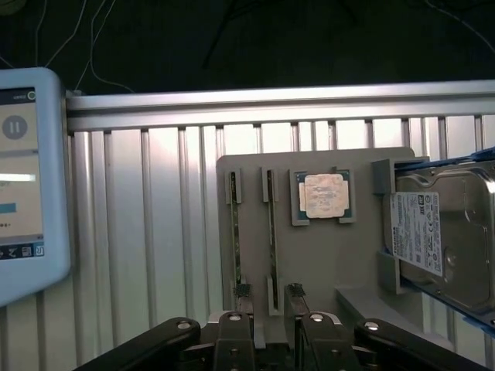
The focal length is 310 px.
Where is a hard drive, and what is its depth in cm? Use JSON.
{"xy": [465, 187], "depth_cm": 19.3}
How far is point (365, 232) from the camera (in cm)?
31.5
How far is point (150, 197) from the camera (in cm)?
32.3
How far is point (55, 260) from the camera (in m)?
0.28
